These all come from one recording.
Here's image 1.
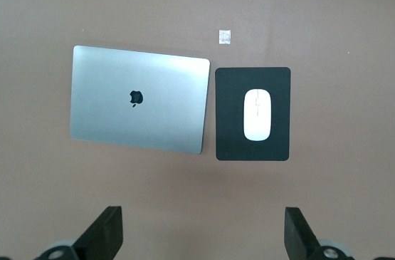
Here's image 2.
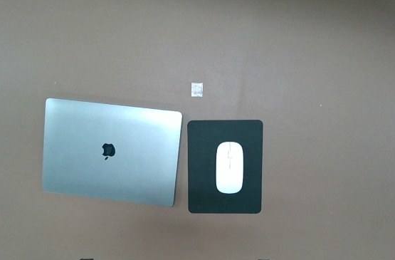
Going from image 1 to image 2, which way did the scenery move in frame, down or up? Down.
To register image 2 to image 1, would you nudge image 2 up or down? Up.
